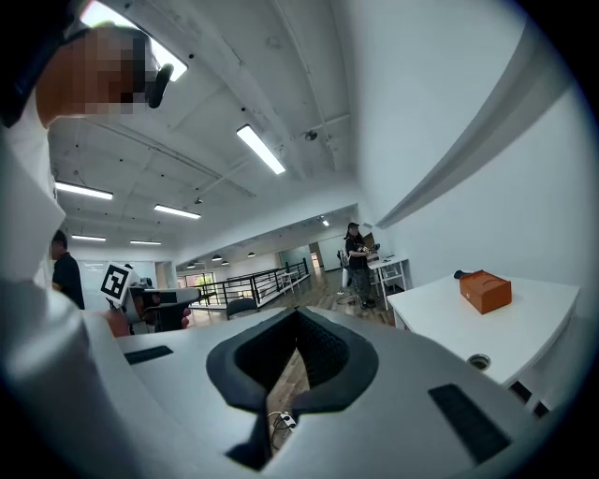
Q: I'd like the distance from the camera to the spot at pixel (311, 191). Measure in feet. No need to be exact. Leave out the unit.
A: 12
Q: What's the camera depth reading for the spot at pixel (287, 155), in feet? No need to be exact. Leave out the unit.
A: 9
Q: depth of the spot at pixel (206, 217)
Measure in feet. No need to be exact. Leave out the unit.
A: 15
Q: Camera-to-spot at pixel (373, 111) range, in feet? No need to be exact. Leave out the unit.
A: 4
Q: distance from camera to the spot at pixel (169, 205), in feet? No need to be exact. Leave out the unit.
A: 11
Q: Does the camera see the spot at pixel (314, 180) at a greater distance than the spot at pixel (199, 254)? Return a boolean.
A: false
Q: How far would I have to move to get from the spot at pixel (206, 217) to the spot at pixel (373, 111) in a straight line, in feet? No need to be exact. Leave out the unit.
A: 18
